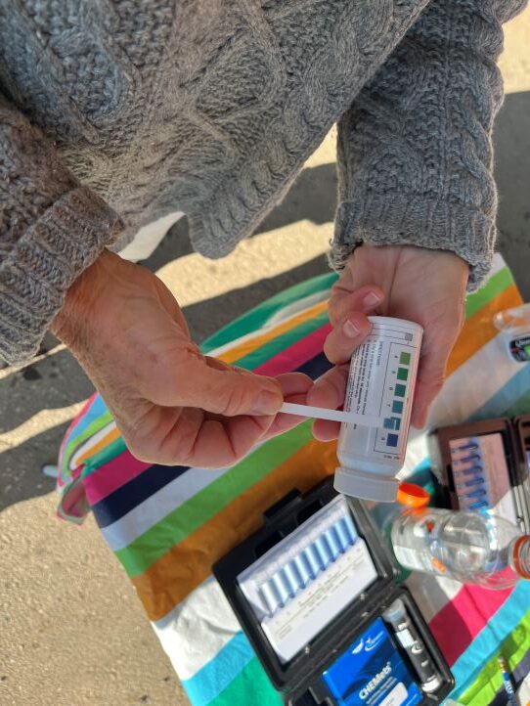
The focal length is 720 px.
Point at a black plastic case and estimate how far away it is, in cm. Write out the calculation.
Location: (344, 625)
Edge pixels: (264, 515), (422, 703)
Apparent size = √((422 - 264)² + (703 - 515)²) = 246 px
Actual size ≈ 20.8 cm
Distance from the camera = focal length × actual size / apparent size = 720 × 20.8 / 246 = 60.9 cm
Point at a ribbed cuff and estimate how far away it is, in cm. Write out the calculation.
Location: (415, 228)
Edge pixels: (336, 218), (495, 238)
Apparent size = √((495 - 336)² + (238 - 218)²) = 160 px
Actual size ≈ 10.5 cm
Distance from the camera = focal length × actual size / apparent size = 720 × 10.5 / 160 = 47.2 cm
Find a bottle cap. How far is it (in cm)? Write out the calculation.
Location: (366, 485)
Edge pixels: (334, 478), (396, 492)
Apparent size = √((396 - 334)² + (492 - 478)²) = 64 px
Actual size ≈ 4.1 cm
Distance from the camera = focal length × actual size / apparent size = 720 × 4.1 / 64 = 46.1 cm
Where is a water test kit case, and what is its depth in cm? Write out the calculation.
Location: (325, 605)
Edge pixels: (266, 511), (387, 703)
Apparent size = √((387 - 266)² + (703 - 511)²) = 227 px
Actual size ≈ 19.1 cm
Distance from the camera = focal length × actual size / apparent size = 720 × 19.1 / 227 = 60.6 cm
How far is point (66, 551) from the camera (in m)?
0.828
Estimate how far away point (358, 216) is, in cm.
49.1
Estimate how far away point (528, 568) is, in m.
0.600
